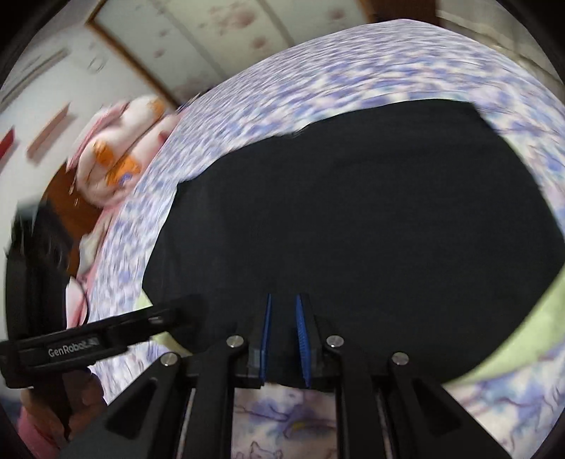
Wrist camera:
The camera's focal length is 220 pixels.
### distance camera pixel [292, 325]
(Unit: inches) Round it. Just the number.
7

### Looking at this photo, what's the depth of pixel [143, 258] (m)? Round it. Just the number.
0.43

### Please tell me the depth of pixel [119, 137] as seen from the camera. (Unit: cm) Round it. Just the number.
75

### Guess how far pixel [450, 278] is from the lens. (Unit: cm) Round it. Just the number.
13

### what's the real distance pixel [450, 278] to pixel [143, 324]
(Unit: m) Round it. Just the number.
0.22

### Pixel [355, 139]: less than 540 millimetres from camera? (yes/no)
yes

